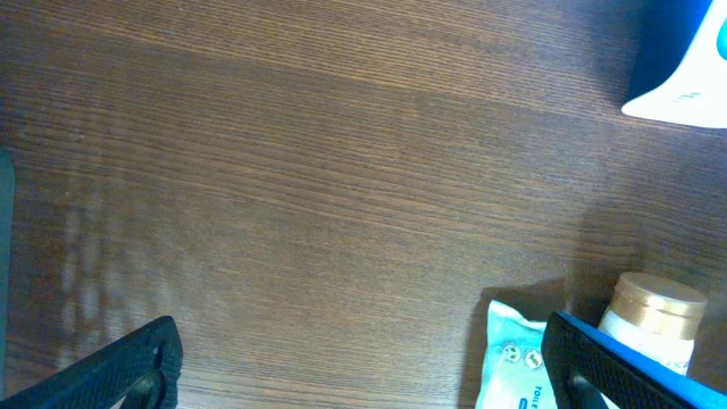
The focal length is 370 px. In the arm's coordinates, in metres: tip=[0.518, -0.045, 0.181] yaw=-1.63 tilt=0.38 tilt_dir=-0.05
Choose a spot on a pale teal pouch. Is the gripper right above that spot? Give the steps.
Pale teal pouch: pixel (516, 382)
Going straight down, the gripper lands at: (364, 229)
Gap right in the picture: about 0.114 m
Gap up in the picture: about -0.110 m
Picture right, in the arm's axes = (cos(yaw), sin(yaw)) = (cos(-1.63), sin(-1.63)) = (-0.059, -0.998)
Picture up, in the arm's axes = (-sin(yaw), cos(yaw)) = (0.998, -0.059)
Move = gap right * picture right + gap up * picture up = 0.114 * (-0.059, -0.998) + (-0.110) * (0.998, -0.059) = (-0.117, -0.107) m
New position = tip + move = (0.518, -0.045) + (-0.117, -0.107) = (0.401, -0.152) m
Distance to move = sqrt((-0.117)^2 + (-0.107)^2) = 0.159 m
Lined up (within 0.02 m)? 0.159 >= 0.02, so no
